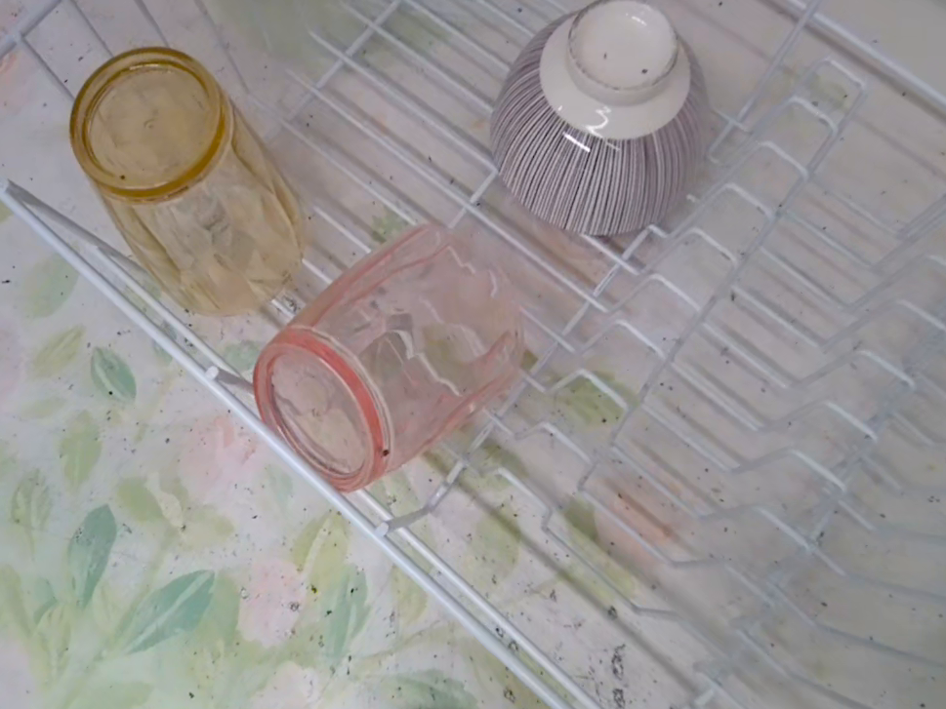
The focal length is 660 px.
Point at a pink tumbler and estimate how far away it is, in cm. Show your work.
Location: (403, 347)
Opposite edges: (335, 282), (445, 433)
Size in the image = sqrt((445 - 335)^2 + (433 - 282)^2) = 187 px
Actual size: about 6.8 cm
Distance from the camera = focal length * actual size / size in the image = 660 * 6.8 / 187 = 24.0 cm
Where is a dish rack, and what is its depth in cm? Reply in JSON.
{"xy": [833, 372], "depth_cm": 34.5}
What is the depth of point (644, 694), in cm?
31.2
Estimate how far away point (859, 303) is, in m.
0.35
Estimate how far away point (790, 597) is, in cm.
32.0
